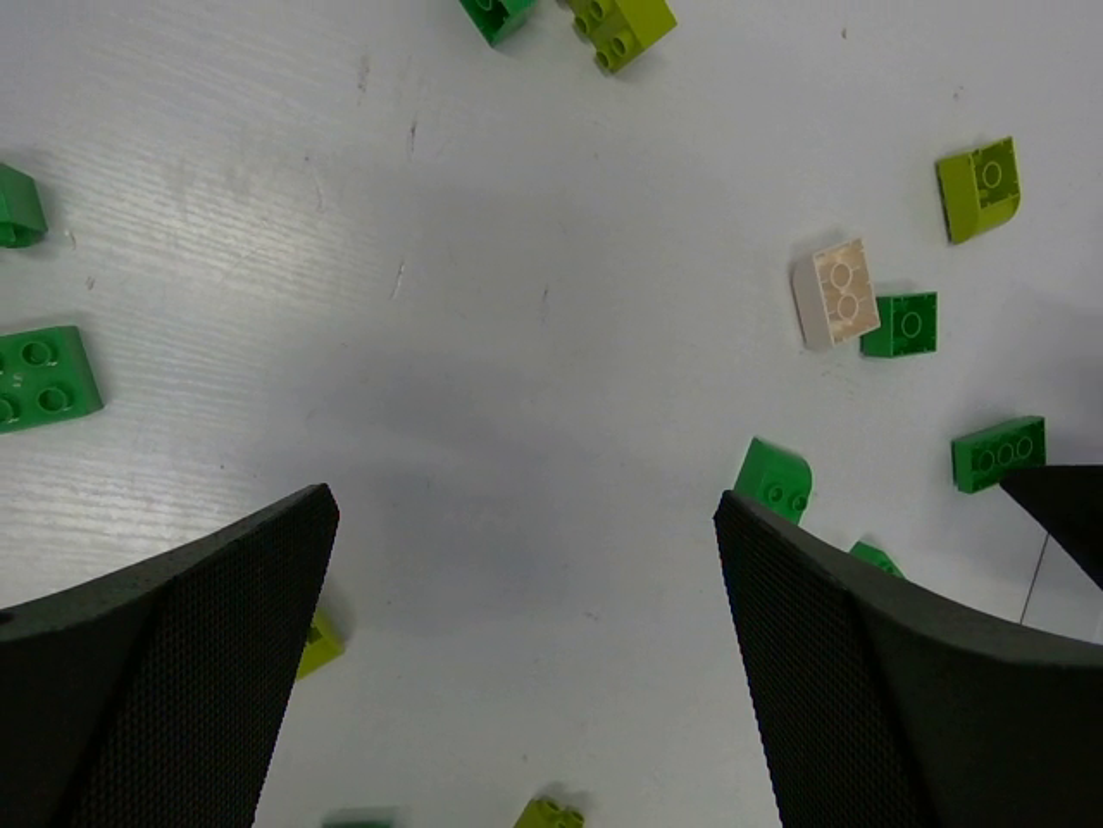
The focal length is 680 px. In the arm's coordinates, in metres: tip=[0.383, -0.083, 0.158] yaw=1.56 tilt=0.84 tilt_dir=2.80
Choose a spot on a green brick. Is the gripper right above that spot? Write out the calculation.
Green brick: at (47, 383)
Where the gripper would land: (418, 426)
Error right in the image ≈ -0.128 m
Error up in the image ≈ 0.020 m
Image right, in the arm's axes = (cos(yaw), sin(yaw)) = (cos(1.56), sin(1.56)) = (0.011, 1.000)
Image up, in the arm's axes = (-sin(yaw), cos(yaw)) = (-1.000, 0.011)
Move = error right * image right + error up * image up = -0.128 * (0.011, 1.000) + 0.020 * (-1.000, 0.011) = (-0.021, -0.128) m
New position = tip + move = (0.383, -0.083) + (-0.021, -0.128) = (0.362, -0.211) m
Length of the move = sqrt((-0.021)^2 + (-0.128)^2) = 0.130 m
Lined up (within 0.02 m)? 0.130 >= 0.02, so no
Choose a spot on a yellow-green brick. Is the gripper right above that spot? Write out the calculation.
Yellow-green brick: at (623, 30)
Where the gripper would land: (418, 426)
Error right in the image ≈ 0.077 m
Error up in the image ≈ 0.161 m
Image right, in the arm's axes = (cos(yaw), sin(yaw)) = (cos(1.56), sin(1.56)) = (0.011, 1.000)
Image up, in the arm's axes = (-sin(yaw), cos(yaw)) = (-1.000, 0.011)
Move = error right * image right + error up * image up = 0.077 * (0.011, 1.000) + 0.161 * (-1.000, 0.011) = (-0.160, 0.079) m
New position = tip + move = (0.383, -0.083) + (-0.160, 0.079) = (0.223, -0.004) m
Length of the move = sqrt((-0.160)^2 + 0.079^2) = 0.178 m
Lined up (within 0.02 m)? 0.178 >= 0.02, so no
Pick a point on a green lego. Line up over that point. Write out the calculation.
Green lego: at (978, 181)
Where the gripper would land: (418, 426)
Error right in the image ≈ 0.290 m
Error up in the image ≈ 0.124 m
Image right, in the arm's axes = (cos(yaw), sin(yaw)) = (cos(1.56), sin(1.56)) = (0.011, 1.000)
Image up, in the arm's axes = (-sin(yaw), cos(yaw)) = (-1.000, 0.011)
Move = error right * image right + error up * image up = 0.290 * (0.011, 1.000) + 0.124 * (-1.000, 0.011) = (-0.121, 0.291) m
New position = tip + move = (0.383, -0.083) + (-0.121, 0.291) = (0.262, 0.208) m
Length of the move = sqrt((-0.121)^2 + 0.291^2) = 0.315 m
Lined up already (within 0.02 m)? 0.315 >= 0.02, so no
